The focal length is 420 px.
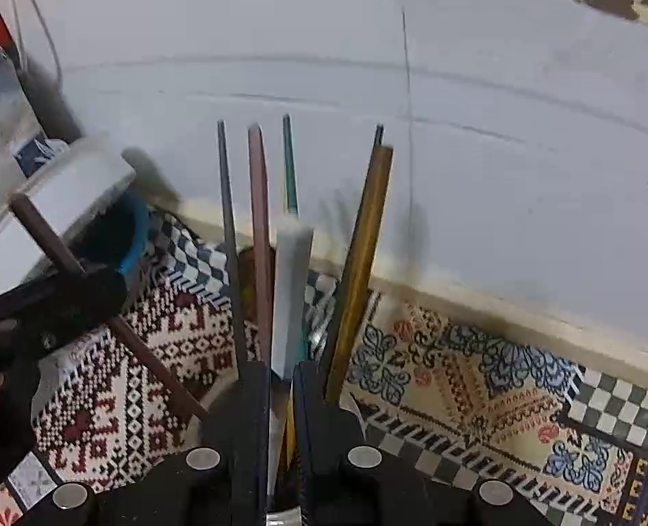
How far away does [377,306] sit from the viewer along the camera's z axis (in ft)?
1.08

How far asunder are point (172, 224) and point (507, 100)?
32.2 centimetres

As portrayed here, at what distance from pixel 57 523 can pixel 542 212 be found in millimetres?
252

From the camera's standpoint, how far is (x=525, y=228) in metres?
0.23

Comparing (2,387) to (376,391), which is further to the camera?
(376,391)

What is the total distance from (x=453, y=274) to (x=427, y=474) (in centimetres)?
14.1

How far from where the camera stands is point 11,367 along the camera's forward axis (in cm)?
7.5

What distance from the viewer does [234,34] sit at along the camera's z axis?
229 millimetres

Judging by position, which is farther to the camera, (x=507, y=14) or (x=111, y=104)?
(x=111, y=104)

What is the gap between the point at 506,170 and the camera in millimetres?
215

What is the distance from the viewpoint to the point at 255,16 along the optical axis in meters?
0.21

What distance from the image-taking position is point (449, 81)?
194 millimetres

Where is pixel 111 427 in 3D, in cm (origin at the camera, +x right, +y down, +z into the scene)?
(-17.1, 13.6, 29.6)

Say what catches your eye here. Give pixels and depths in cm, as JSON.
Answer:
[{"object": "white handle", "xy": [290, 291], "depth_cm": 12.6}, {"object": "patterned cloth", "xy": [490, 408], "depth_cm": 27.4}]

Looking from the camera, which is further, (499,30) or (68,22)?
(68,22)

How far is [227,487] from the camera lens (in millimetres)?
71

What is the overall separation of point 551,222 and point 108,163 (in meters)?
0.32

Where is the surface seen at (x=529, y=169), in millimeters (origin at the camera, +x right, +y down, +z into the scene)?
(112, -50, 207)
